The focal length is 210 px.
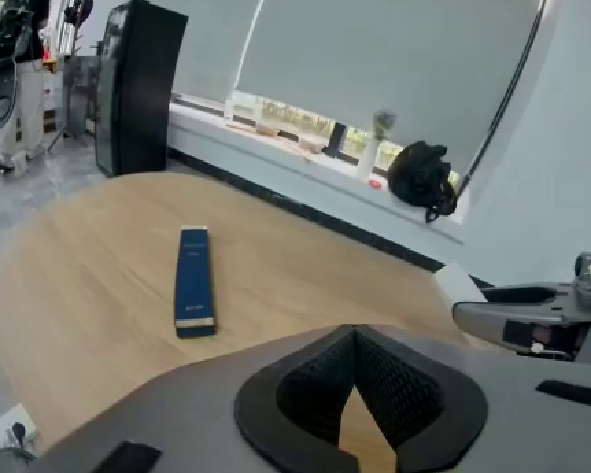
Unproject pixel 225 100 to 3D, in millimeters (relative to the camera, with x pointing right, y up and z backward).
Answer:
(-570, 995, -1400)

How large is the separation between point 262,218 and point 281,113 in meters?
1.274

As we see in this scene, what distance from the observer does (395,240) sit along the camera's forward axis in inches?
45.01

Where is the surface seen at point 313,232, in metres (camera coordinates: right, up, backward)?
(0.036, 0.008, -0.422)

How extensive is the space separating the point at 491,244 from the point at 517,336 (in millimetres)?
1274

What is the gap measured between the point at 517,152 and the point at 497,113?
0.301 metres

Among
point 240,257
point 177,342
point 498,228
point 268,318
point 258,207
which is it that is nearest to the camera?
point 177,342

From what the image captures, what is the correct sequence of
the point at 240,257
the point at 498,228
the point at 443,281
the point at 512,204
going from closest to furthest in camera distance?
the point at 443,281 → the point at 240,257 → the point at 512,204 → the point at 498,228

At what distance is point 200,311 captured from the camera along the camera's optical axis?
225 mm

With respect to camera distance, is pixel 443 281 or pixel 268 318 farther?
pixel 268 318

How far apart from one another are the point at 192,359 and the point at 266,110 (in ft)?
5.284

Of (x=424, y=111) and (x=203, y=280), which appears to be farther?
(x=424, y=111)

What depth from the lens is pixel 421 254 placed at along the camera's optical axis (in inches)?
43.74

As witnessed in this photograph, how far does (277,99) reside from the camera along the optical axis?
4.043 feet

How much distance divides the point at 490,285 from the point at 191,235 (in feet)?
5.309

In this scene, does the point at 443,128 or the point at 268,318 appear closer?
the point at 268,318

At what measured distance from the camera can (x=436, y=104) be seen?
84.8 centimetres

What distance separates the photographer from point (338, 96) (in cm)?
107.4

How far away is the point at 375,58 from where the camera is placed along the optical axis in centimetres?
87.4

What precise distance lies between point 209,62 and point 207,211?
64.88 inches

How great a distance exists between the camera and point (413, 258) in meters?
1.147

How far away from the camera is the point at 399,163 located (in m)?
0.952

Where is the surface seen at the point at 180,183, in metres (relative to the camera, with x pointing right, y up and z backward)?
(-0.268, 0.117, -0.461)
